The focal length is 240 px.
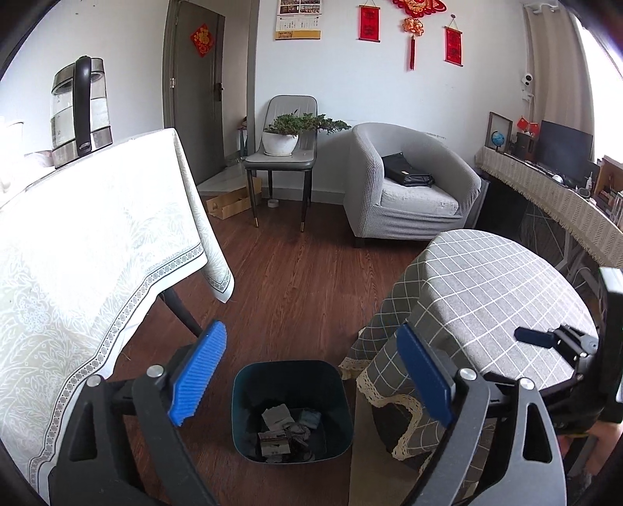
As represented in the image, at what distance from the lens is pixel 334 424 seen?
1.686 ft

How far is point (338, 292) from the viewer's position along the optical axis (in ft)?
3.441

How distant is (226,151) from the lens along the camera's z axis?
2.578 meters

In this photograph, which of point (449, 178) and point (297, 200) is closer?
point (449, 178)

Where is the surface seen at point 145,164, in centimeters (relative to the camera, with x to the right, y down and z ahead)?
(-26.5, -15.2, 29.7)

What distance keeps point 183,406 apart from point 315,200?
182.0 cm

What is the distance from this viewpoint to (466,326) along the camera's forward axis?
258 mm

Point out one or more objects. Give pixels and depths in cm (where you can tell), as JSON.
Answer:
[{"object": "white cloth", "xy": [90, 241]}, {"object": "potted plant", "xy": [283, 144], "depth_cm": 129.2}, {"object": "teal trash bin", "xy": [292, 412], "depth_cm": 60.3}, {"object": "side counter", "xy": [553, 194]}, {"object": "kettle", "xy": [80, 108]}, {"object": "cardboard box", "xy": [229, 204]}]

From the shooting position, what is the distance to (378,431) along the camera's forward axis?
466 mm

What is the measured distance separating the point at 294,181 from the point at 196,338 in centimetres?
135.1

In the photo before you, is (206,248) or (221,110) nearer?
(206,248)

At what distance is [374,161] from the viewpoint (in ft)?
3.174

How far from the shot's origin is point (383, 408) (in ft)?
1.623

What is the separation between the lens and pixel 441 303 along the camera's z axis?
29.4 cm

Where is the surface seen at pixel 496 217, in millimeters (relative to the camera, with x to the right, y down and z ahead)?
(1390, -303, 1366)

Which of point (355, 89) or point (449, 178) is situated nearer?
point (449, 178)

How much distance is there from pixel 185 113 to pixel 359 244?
1.996 meters

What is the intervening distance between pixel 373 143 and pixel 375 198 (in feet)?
1.795
